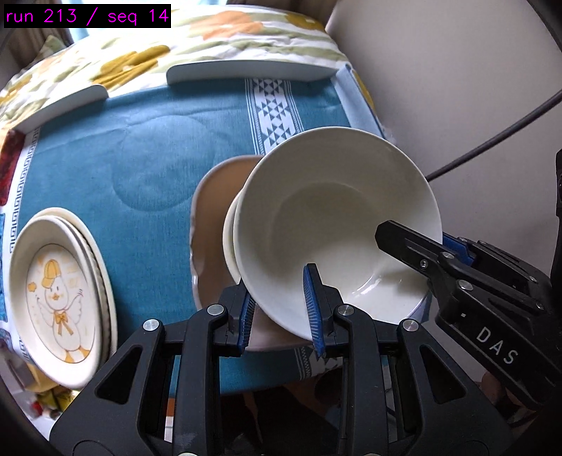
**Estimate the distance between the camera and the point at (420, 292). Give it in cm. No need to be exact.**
10

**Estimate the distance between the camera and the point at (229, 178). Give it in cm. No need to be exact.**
16

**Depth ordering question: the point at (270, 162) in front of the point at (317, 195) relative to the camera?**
yes

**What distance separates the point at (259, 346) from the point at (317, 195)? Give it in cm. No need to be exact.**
11

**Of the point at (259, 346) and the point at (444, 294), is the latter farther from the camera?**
no

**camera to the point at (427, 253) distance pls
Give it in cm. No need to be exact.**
9

